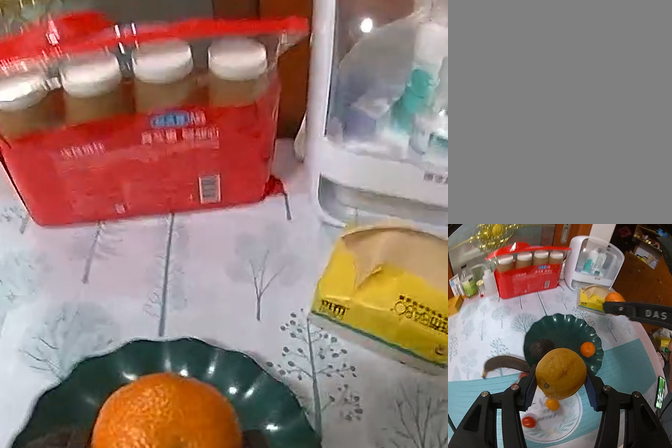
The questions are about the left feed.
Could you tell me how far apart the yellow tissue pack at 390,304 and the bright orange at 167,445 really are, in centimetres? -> 29.5 centimetres
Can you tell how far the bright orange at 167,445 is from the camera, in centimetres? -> 9.6 centimetres
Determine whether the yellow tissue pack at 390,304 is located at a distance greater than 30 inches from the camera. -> no
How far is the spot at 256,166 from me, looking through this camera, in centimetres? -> 47.4 centimetres
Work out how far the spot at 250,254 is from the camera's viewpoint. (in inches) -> 18.2 inches
